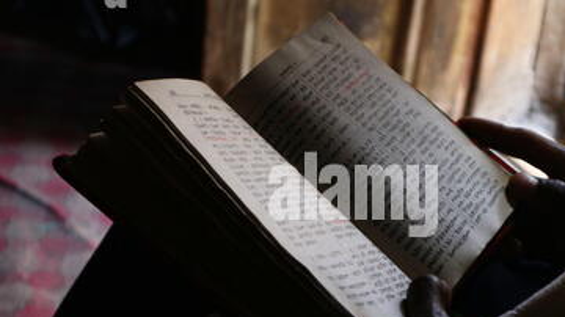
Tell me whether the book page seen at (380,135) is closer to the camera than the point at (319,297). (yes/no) no
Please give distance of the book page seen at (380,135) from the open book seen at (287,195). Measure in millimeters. 108 millimeters
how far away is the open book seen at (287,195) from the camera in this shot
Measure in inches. 32.4 inches
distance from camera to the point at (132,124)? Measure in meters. 0.813 meters
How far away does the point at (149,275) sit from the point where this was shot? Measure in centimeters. 88.2 centimeters
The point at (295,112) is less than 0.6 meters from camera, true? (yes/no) no
